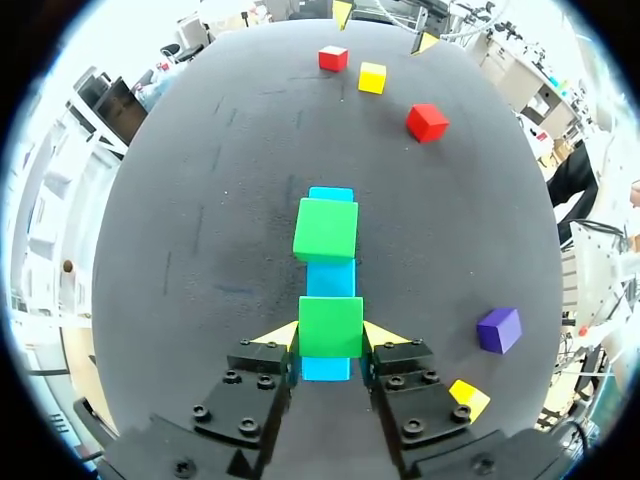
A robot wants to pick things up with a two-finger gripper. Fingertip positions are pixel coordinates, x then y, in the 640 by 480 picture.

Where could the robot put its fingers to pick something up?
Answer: [[398, 107], [451, 152]]

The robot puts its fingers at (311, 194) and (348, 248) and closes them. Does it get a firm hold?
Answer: No

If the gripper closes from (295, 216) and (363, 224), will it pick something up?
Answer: Yes

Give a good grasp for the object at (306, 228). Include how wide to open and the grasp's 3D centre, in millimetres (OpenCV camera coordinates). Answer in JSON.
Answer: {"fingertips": [[285, 239], [366, 244]], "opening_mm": 52, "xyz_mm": [-3, -2, 134]}

